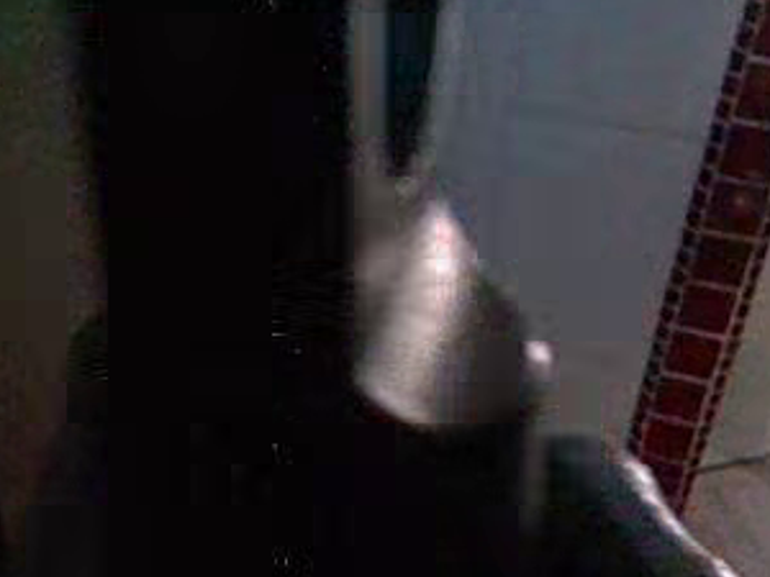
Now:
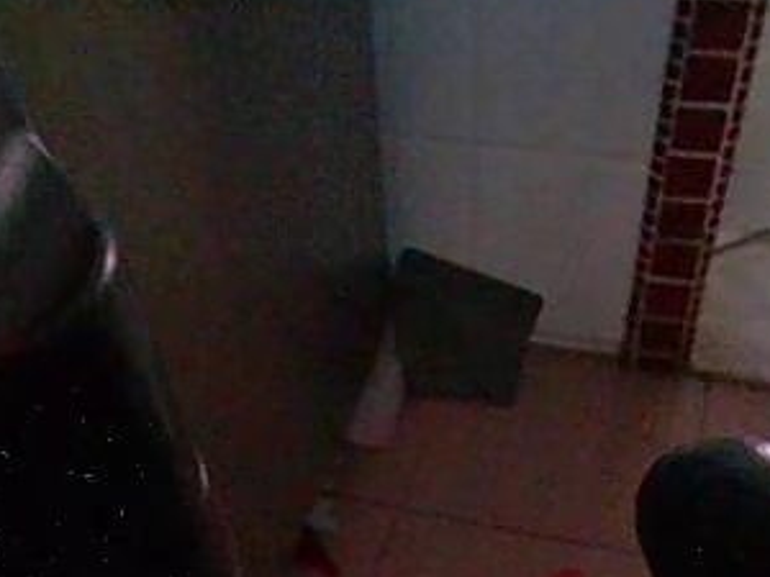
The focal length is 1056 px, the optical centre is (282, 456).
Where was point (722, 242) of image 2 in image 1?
[707, 460]
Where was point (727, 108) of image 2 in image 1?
[722, 339]
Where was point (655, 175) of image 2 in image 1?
[647, 392]
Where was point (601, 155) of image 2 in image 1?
[596, 364]
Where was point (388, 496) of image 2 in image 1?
out of view
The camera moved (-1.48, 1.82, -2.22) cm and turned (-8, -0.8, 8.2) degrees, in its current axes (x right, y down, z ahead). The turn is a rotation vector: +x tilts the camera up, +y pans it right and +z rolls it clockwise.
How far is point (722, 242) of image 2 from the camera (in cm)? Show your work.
In image 1: (707, 460)
Lens distortion: small
With the camera's turn undone = (707, 460) rotated by (8, 0.8, -8.2) degrees = (716, 248)
Disparity in x = 716 - 722 = -6 px, too small to triangulate
Estimated depth ~ 133.9 cm
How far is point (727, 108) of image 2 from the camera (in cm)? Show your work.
In image 1: (722, 339)
Lens distortion: small
With the camera's turn undone = (722, 339) rotated by (8, 0.8, -8.2) degrees = (720, 120)
Disparity in y = 120 - 108 = 12 px
Pixels from centre = 120 - 456 = -336 px
Depth = (focal length * move down - pixels from centre * move ahead) / disparity = (1056 * 1.82 - (-336) * (-2.22)) / 12 = (1921.92 - 745.92) / 12 = 1176 / 12 = 98.0 cm
